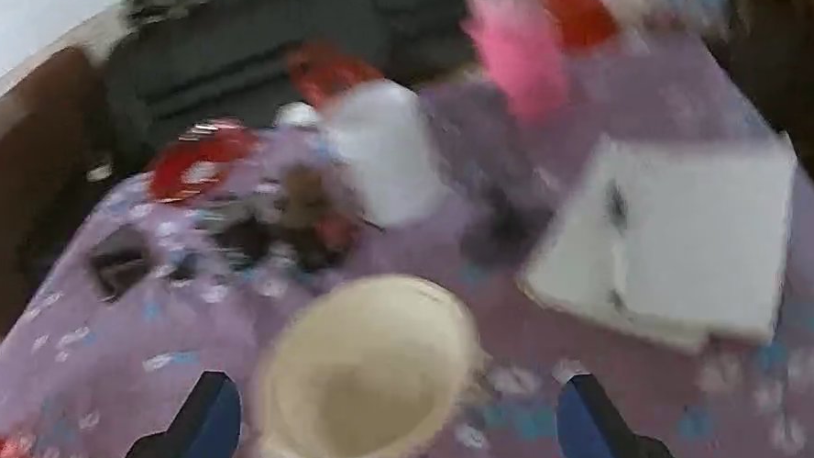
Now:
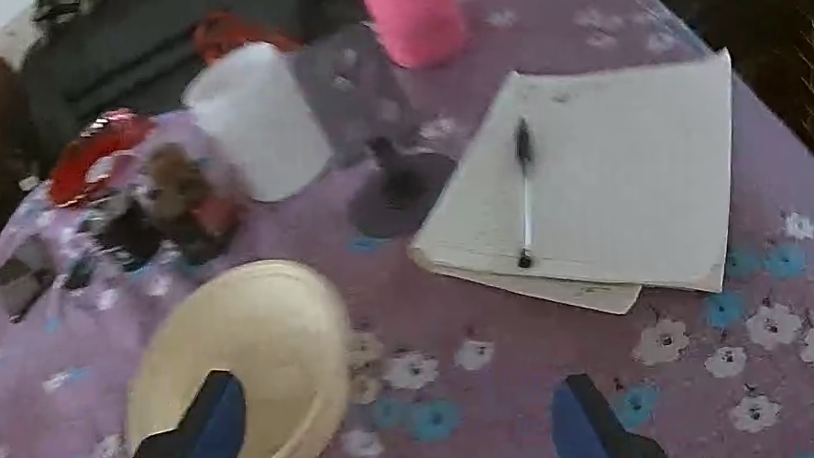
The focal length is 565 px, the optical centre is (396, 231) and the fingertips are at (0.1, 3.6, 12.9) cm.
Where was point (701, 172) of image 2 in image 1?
[762, 241]
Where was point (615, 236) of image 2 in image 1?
[689, 287]
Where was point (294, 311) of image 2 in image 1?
[427, 325]
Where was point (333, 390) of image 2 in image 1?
[450, 392]
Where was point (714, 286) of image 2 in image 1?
[766, 336]
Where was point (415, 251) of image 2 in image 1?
[525, 284]
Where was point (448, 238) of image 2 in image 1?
[552, 275]
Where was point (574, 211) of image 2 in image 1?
[657, 264]
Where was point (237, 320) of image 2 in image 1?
[374, 327]
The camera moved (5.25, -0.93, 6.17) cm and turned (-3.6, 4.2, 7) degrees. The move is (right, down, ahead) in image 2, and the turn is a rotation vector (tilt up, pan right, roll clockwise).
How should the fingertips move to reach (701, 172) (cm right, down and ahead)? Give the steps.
Same point in image 1: (762, 241)
Lens distortion: too large to triangulate
Depth: about 28.3 cm
Right of the camera: about 17.2 cm
Down from the camera: about -3.3 cm
Offset = (right, down, depth) - fingertips = (17.2, -3.3, 28.3) - (0.1, 3.6, 12.9) = (17.1, -6.9, 15.4) cm
Is that point where the fingertips would close? no
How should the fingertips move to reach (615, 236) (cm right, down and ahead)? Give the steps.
Same point in image 1: (689, 287)
Lens distortion: too large to triangulate
Depth: about 28.9 cm
Right of the camera: about 11.9 cm
Down from the camera: about 0.3 cm
Offset = (right, down, depth) - fingertips = (11.9, 0.3, 28.9) - (0.1, 3.6, 12.9) = (11.8, -3.3, 16.0) cm
Is that point where the fingertips would close? no
